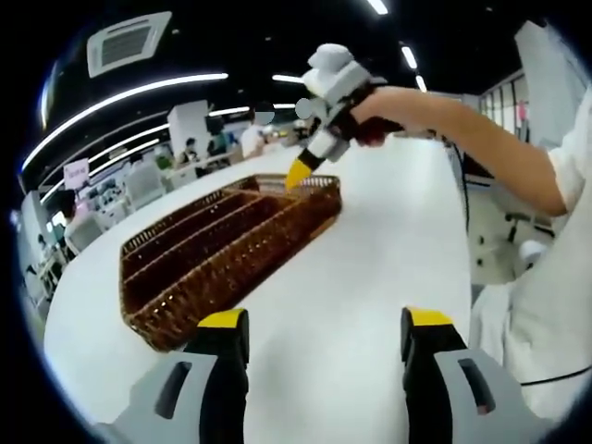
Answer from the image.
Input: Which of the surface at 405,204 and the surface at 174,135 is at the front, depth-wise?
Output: the surface at 405,204
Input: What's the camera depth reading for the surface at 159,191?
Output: approximately 1676 millimetres
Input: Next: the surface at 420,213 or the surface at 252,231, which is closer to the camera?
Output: the surface at 252,231
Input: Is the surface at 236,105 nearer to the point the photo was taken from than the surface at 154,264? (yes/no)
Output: no
